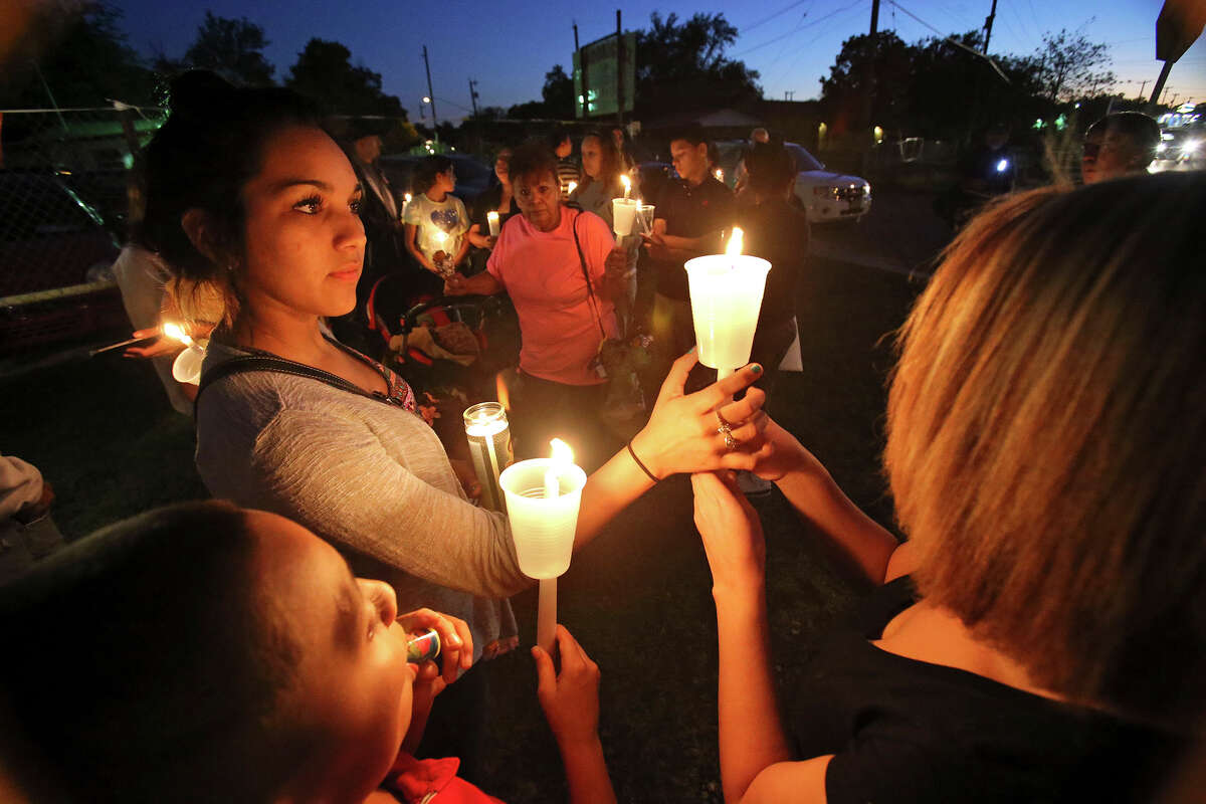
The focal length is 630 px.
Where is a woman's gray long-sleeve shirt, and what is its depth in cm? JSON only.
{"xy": [361, 489], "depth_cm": 64.2}
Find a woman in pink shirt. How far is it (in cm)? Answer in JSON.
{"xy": [554, 306], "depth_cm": 179.4}
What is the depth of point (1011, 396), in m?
0.48
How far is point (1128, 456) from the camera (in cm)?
43.3
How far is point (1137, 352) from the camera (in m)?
0.43
